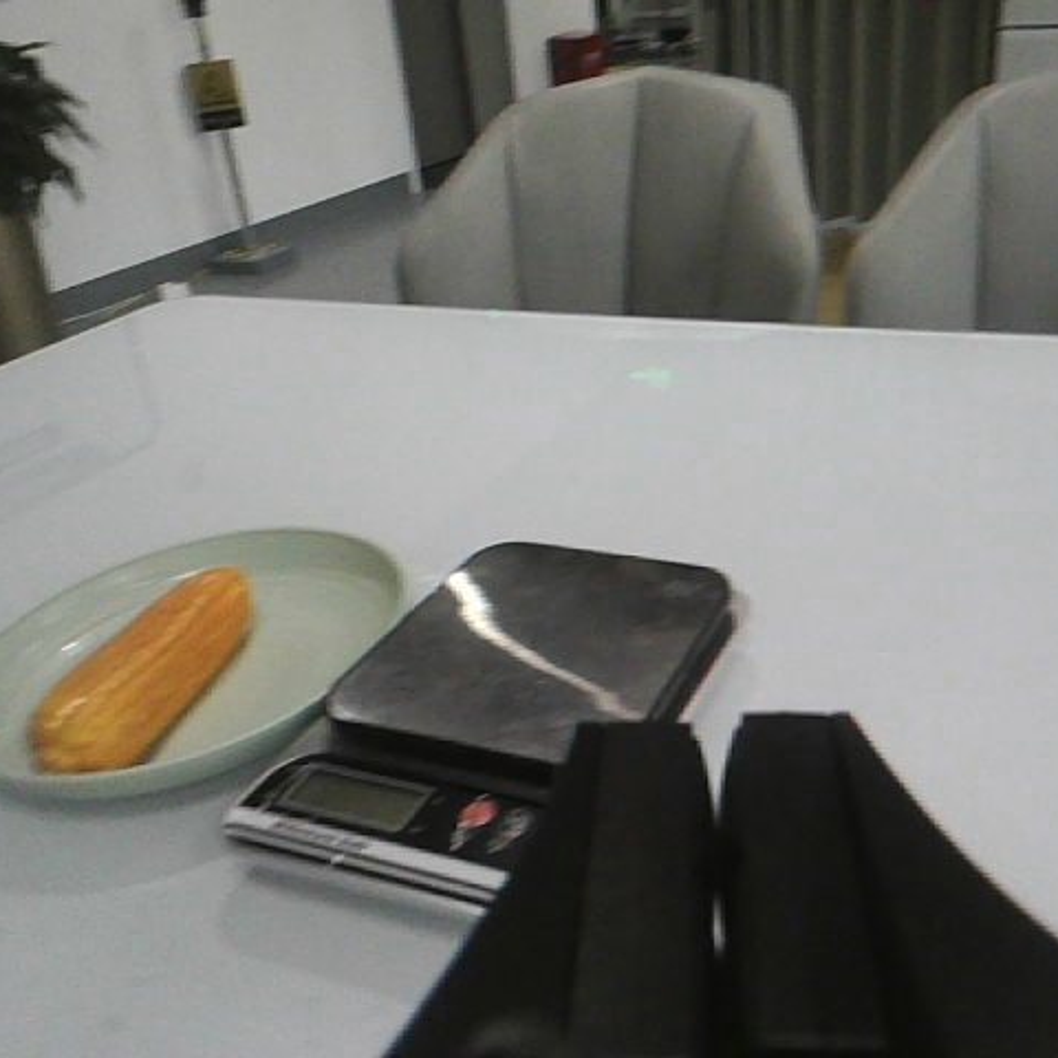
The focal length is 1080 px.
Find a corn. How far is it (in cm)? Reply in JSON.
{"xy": [115, 704], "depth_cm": 44.4}
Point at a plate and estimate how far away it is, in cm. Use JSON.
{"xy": [327, 594], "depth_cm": 56.9}
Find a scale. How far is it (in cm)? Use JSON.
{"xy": [419, 781], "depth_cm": 41.0}
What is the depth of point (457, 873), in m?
0.37
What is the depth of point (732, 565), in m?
0.58
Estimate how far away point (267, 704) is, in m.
0.49
